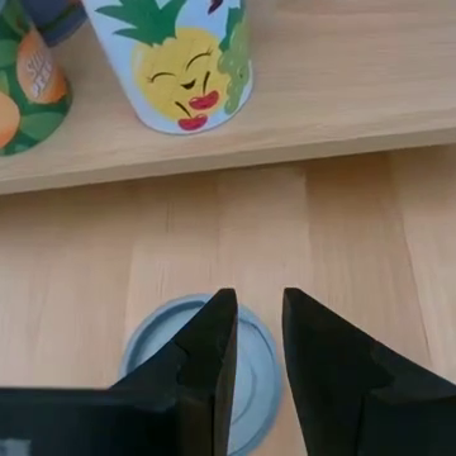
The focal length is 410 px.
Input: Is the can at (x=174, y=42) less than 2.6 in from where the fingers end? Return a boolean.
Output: False
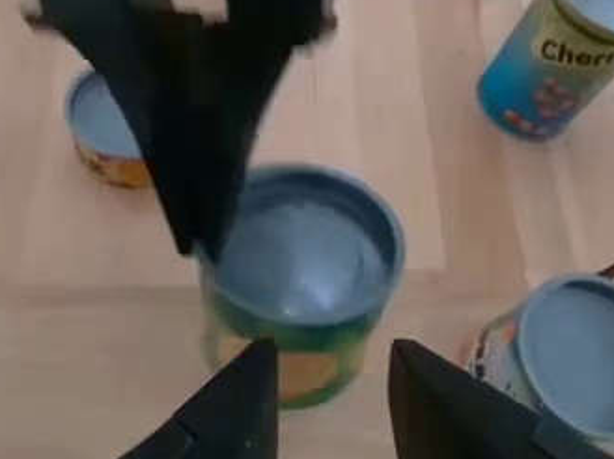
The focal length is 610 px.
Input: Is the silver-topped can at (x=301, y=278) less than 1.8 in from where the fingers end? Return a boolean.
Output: False
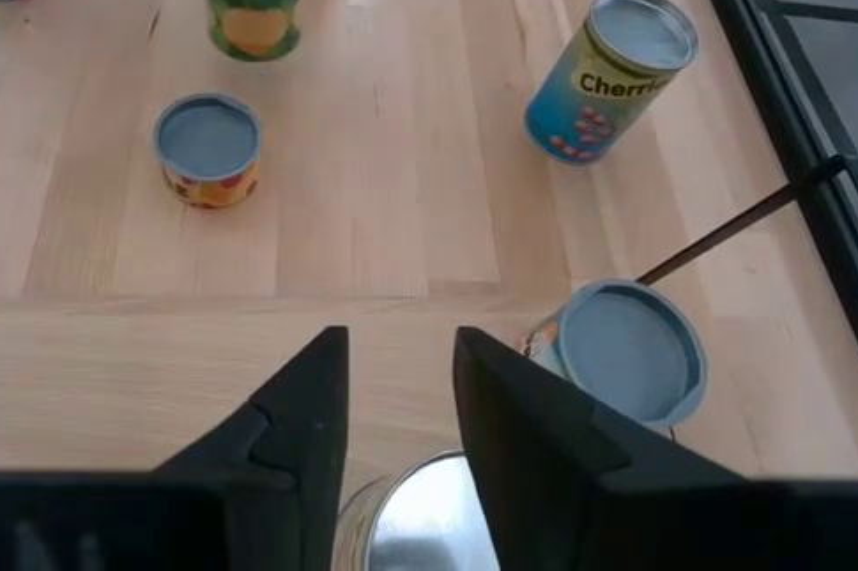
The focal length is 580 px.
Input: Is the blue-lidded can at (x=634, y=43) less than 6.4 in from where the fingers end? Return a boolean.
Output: False
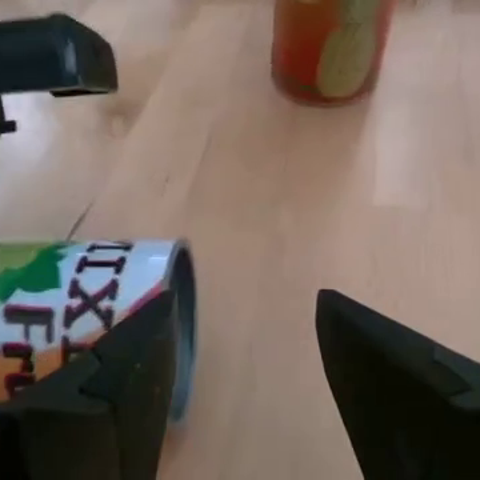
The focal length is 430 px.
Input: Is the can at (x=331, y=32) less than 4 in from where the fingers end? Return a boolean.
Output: False
